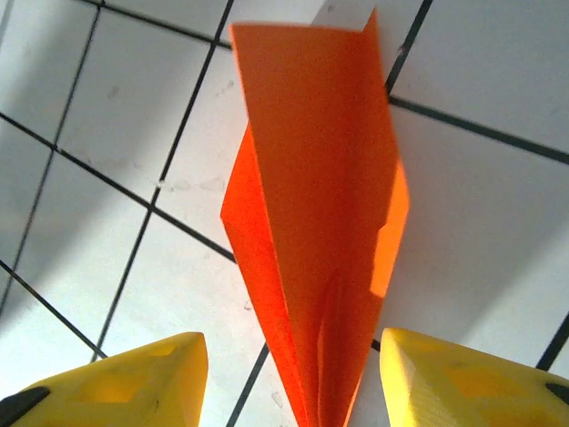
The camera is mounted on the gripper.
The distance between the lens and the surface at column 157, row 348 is 80 mm.
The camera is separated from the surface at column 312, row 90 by 139 mm.
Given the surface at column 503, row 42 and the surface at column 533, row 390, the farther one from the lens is the surface at column 503, row 42.
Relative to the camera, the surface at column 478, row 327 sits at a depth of 142 mm.
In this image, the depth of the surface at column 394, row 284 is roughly 155 mm.
